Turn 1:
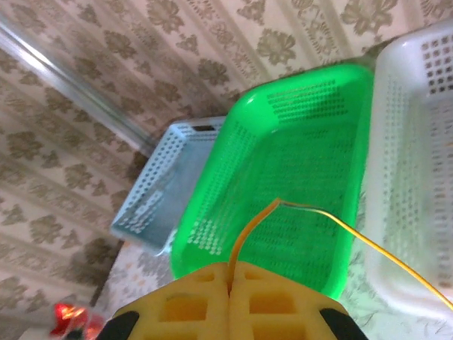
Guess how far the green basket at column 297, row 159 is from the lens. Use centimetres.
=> I'd say 52.1 cm.
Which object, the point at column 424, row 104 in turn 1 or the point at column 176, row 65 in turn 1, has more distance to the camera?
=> The point at column 176, row 65 in turn 1 lies farther out.
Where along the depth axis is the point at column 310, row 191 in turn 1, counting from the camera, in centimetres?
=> It's 47.0 cm away.
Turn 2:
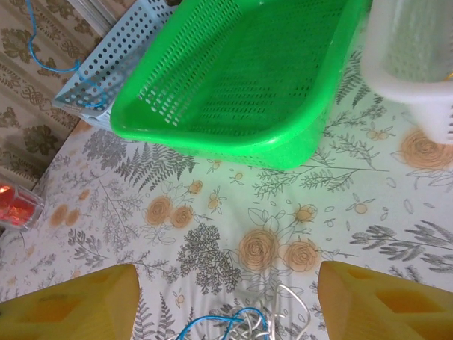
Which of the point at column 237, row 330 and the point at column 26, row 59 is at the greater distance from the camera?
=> The point at column 26, row 59, by depth.
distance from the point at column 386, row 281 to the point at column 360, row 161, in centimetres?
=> About 21.4 cm.
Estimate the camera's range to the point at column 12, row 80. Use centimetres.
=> The depth is 58.2 cm.
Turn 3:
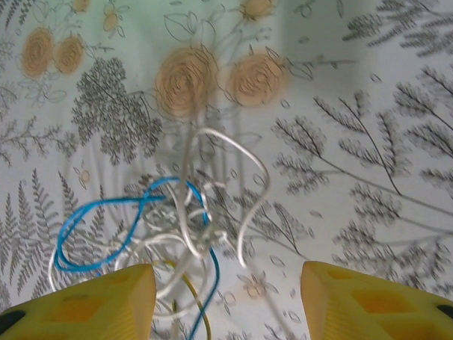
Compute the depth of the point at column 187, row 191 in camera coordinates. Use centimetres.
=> 15.3 cm.
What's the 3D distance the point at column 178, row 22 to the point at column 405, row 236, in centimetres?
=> They're about 15.4 cm apart.
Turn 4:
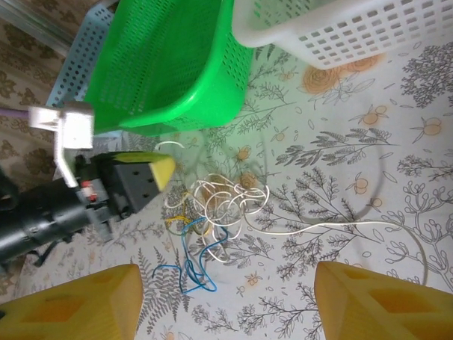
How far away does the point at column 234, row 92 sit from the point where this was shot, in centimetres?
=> Depth: 33.1 cm.
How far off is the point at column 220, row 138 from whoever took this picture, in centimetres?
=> Depth: 36.8 cm.
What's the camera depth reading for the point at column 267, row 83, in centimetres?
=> The point at column 267, row 83 sits about 34.8 cm away.
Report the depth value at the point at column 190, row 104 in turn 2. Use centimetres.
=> The point at column 190, row 104 in turn 2 sits about 42.4 cm away.
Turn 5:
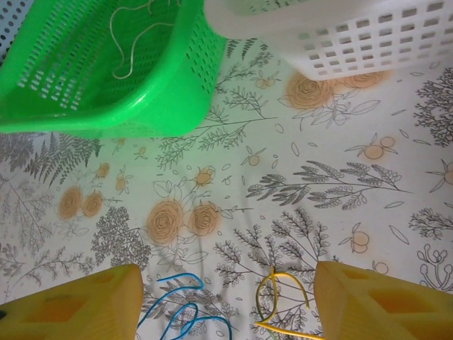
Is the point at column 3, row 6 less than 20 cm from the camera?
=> No
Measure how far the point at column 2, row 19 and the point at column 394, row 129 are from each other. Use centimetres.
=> 63.6 cm
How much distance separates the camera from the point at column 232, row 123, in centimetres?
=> Looks like 26.7 cm.
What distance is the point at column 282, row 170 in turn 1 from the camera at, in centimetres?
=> The camera is 52.9 cm from the point at column 282, row 170 in turn 1.
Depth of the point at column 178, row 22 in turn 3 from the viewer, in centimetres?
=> Close to 16.3 cm.
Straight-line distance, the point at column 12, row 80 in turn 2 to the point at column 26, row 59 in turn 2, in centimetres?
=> Just about 5.4 cm.
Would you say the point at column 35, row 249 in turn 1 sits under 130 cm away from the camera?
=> Yes
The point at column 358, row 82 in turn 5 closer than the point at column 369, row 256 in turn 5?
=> No
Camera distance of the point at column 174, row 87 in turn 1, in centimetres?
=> It's roughly 63.5 cm from the lens.
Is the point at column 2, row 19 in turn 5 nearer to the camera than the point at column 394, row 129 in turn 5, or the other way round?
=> The point at column 394, row 129 in turn 5 is the nearer one.
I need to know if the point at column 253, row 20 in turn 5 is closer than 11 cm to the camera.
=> No
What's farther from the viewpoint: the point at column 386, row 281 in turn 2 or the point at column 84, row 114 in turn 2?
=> The point at column 84, row 114 in turn 2 is farther.
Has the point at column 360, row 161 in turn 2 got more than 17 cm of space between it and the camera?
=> Yes
